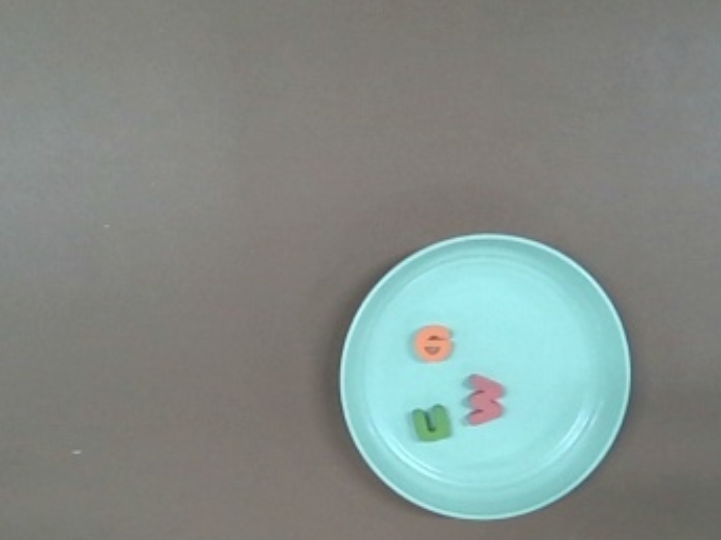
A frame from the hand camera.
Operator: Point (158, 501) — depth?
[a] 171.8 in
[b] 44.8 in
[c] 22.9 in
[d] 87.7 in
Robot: c
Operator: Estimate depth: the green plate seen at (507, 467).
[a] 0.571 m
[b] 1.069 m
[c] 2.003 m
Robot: a
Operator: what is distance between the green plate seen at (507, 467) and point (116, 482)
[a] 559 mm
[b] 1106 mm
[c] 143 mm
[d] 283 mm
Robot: d
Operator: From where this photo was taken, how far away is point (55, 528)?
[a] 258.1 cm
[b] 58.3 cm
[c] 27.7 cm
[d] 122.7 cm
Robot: b
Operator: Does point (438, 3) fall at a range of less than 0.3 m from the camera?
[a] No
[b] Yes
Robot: a
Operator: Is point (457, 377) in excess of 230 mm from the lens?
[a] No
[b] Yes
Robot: b
